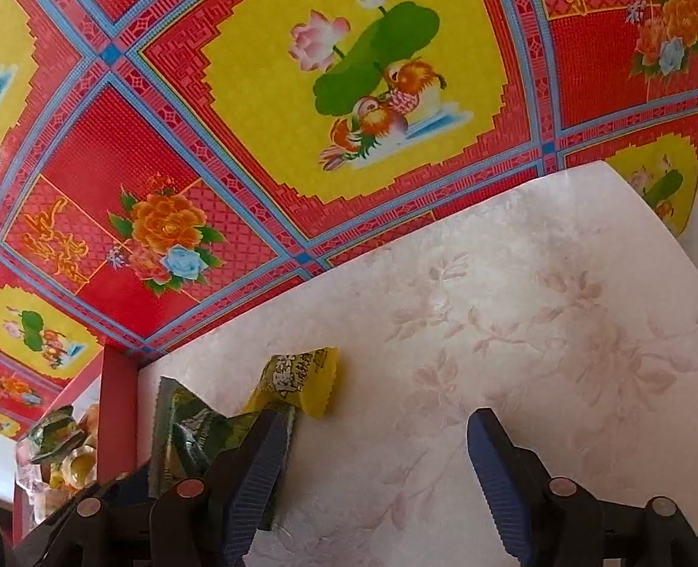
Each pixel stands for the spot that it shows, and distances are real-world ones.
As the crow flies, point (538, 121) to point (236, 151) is 5.0 inches.
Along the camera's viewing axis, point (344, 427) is 5.1 inches out.
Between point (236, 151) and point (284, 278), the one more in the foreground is point (236, 151).
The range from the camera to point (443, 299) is 5.5 inches.
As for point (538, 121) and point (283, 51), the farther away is point (538, 121).
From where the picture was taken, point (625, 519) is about 2.0 inches away.
